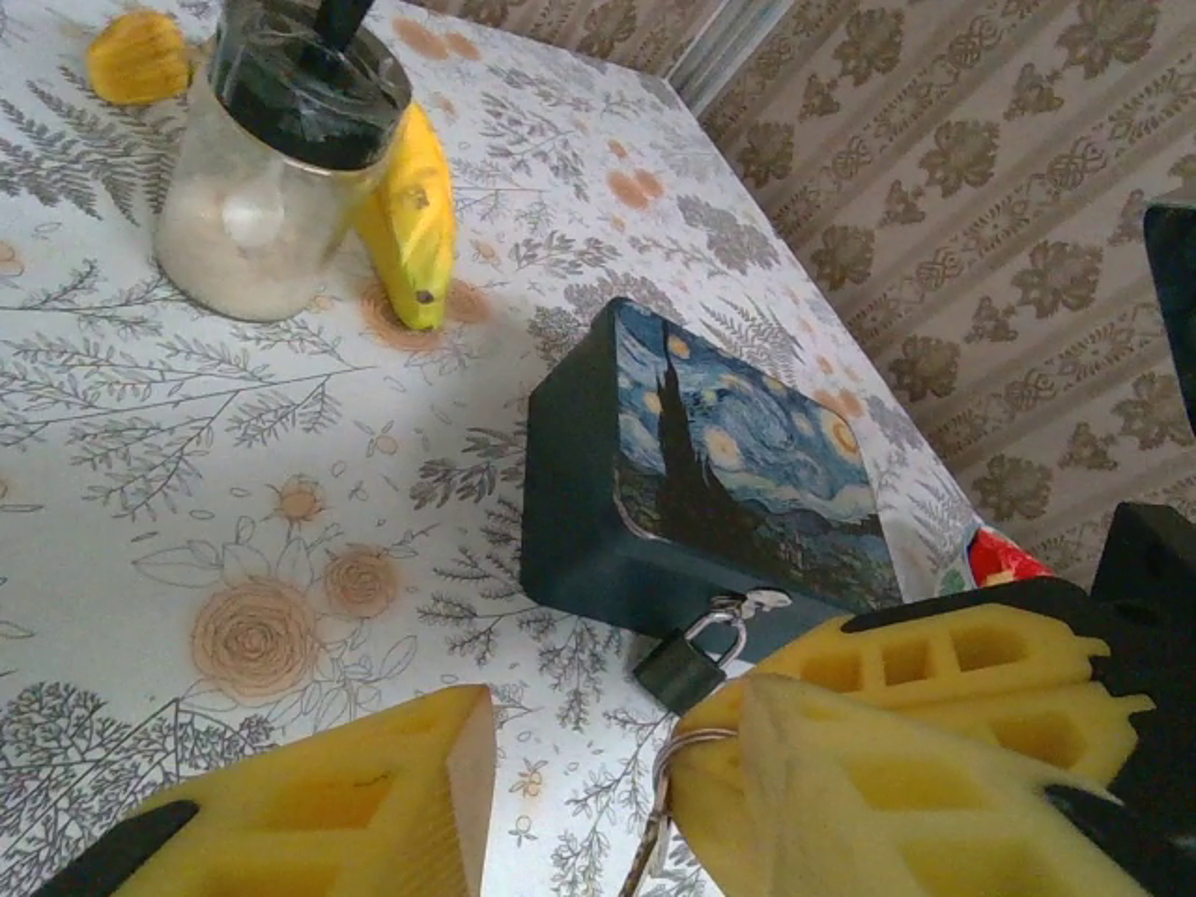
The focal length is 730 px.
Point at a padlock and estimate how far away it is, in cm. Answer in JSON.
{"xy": [679, 673], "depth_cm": 31.3}
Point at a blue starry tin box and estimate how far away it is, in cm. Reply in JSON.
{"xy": [692, 481], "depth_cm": 30.0}
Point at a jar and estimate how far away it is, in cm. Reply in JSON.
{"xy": [292, 120], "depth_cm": 23.1}
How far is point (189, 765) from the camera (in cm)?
21.0
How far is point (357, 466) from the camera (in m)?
0.297
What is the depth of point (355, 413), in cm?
31.0
